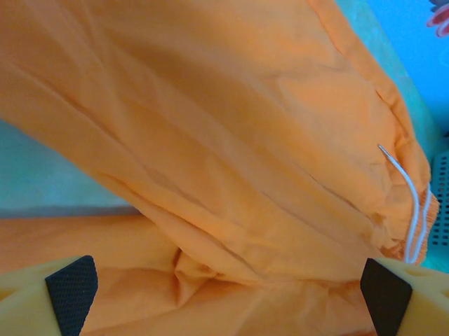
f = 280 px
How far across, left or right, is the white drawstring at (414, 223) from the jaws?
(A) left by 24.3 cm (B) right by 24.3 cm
B
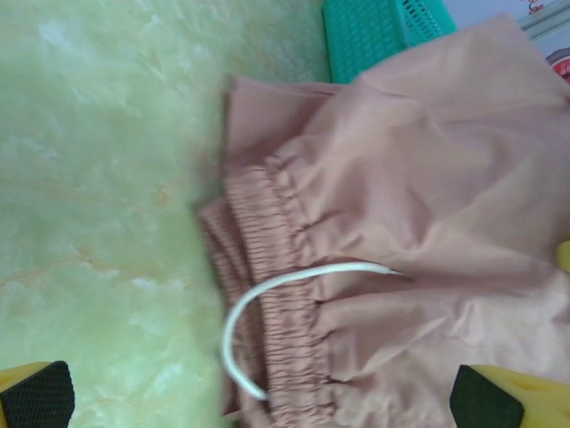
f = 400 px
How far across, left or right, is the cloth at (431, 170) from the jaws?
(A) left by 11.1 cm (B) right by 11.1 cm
B
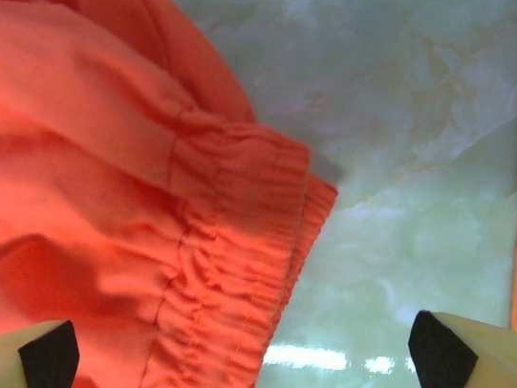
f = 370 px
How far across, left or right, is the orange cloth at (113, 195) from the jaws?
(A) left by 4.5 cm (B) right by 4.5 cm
A
